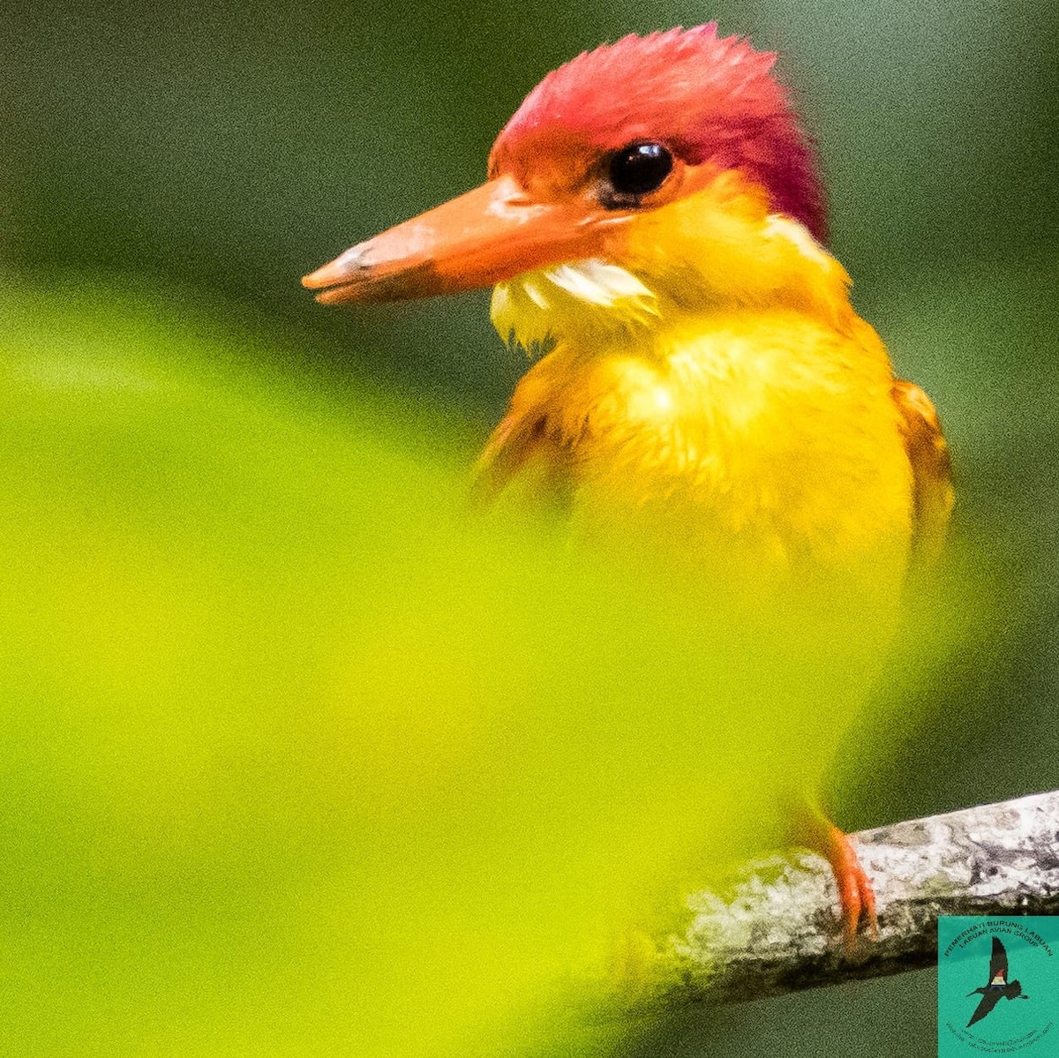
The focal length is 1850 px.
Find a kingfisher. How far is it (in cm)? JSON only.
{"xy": [684, 334], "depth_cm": 18.7}
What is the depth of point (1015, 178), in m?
0.181
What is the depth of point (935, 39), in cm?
17.9
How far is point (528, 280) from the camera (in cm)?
17.3
